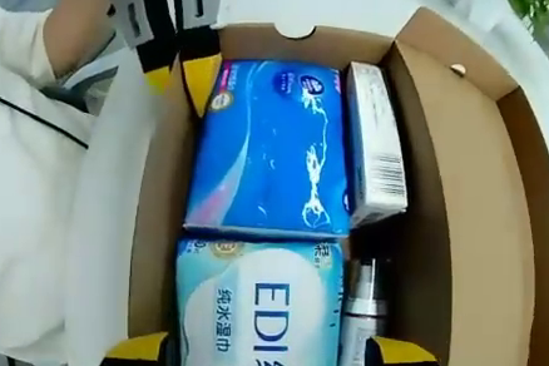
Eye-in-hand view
- Between the open cardboard shoe box and the silver bottle, which is at greater depth?
= silver bottle
- What does the blue tissue pack measure across? In centimeters, please. No need to be exact.
= 10
- So how far is the silver bottle at (x=359, y=329) from the slim white carton at (x=375, y=141)? In centimeters, please. No need to be exact.
= 12
